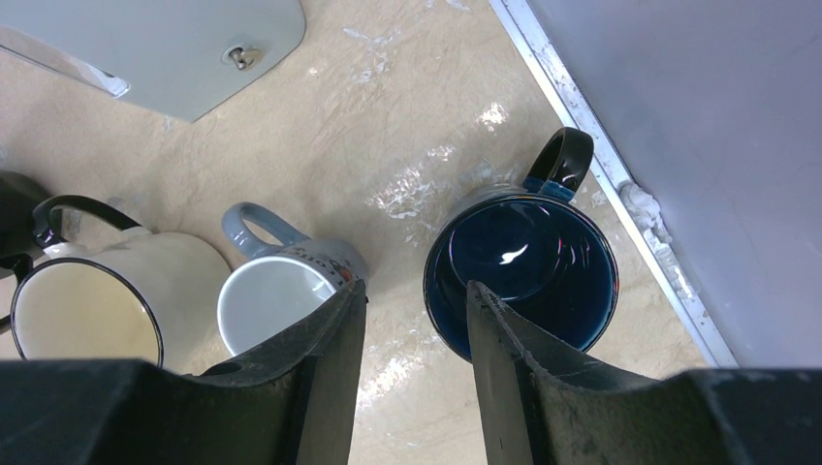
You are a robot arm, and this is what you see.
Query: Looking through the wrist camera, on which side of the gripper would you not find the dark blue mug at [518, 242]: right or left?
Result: left
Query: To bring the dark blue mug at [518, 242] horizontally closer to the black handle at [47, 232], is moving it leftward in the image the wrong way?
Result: no
